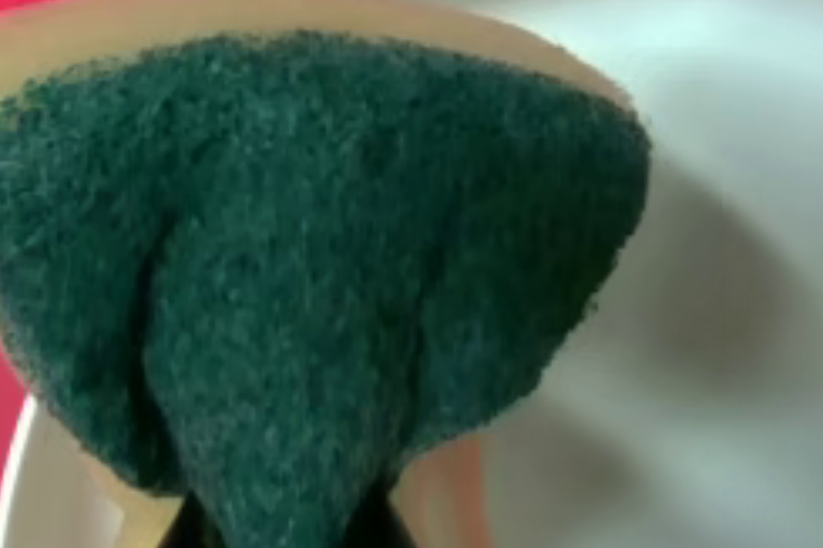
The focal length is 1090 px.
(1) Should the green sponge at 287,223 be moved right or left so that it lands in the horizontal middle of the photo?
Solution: right
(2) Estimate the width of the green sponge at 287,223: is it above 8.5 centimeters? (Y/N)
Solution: N.
